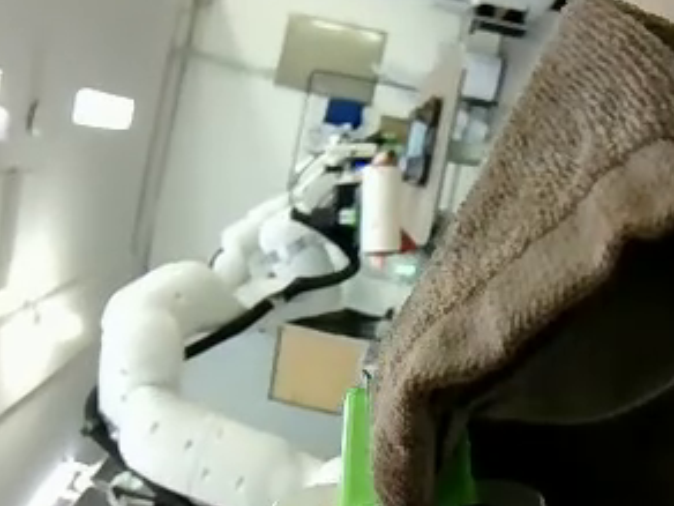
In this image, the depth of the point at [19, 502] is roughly 4.2m.
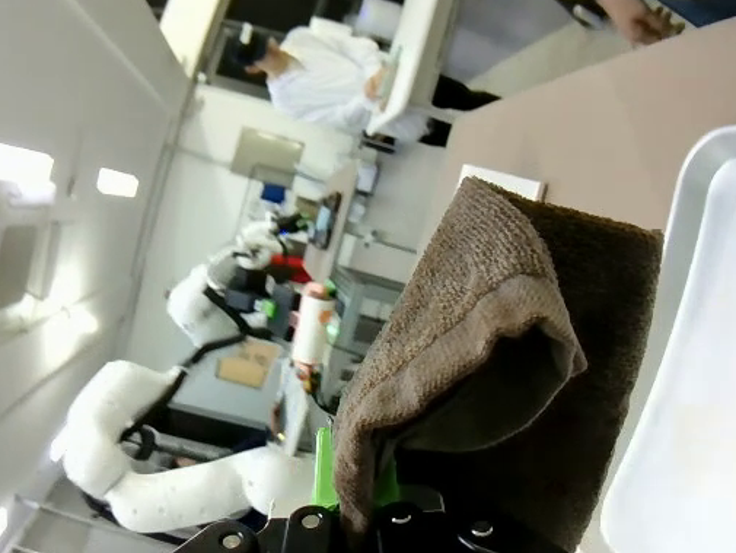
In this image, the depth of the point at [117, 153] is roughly 4.0m.
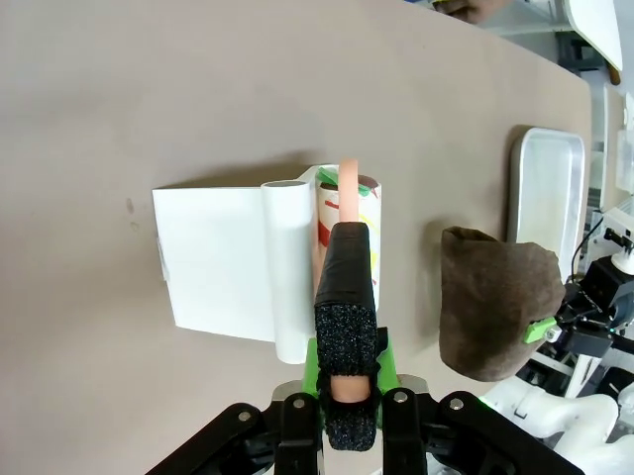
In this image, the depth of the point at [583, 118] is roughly 0.6m.
